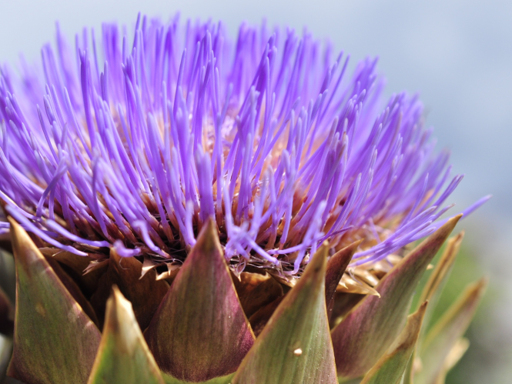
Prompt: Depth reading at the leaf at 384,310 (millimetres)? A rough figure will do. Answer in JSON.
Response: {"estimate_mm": 148}

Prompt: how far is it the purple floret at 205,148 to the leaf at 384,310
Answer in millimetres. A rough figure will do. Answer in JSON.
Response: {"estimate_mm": 48}

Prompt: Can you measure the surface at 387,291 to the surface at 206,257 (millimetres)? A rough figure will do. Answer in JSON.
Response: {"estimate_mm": 41}

